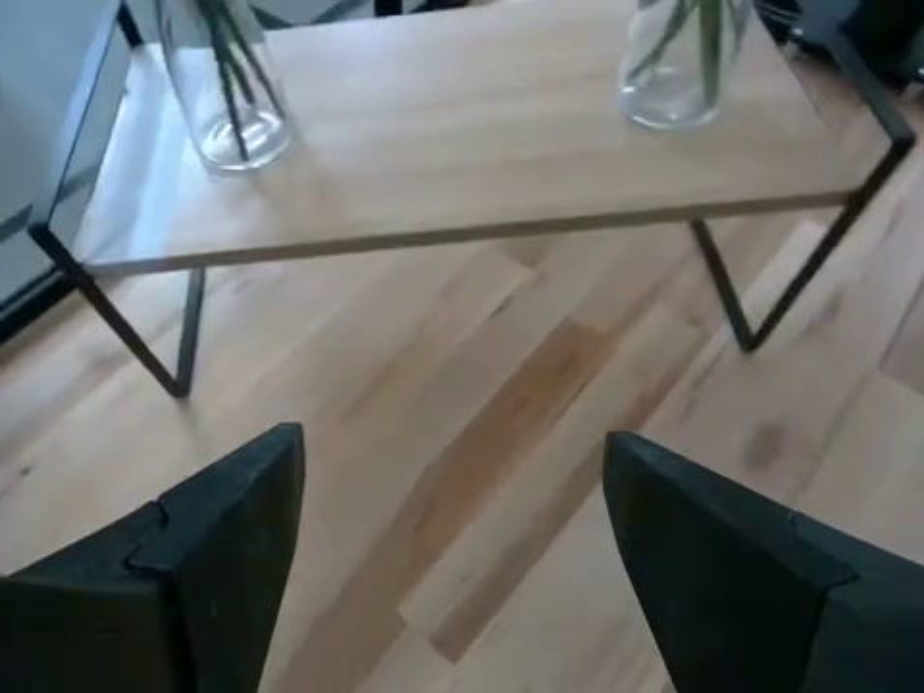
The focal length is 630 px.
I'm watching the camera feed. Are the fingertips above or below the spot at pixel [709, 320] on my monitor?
The fingertips appear below the spot at pixel [709, 320] in the shot.
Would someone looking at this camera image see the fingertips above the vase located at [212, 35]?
No.
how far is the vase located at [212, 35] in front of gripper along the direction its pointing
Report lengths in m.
0.23 m forward.
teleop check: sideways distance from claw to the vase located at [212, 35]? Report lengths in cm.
Just about 10 cm to the left.
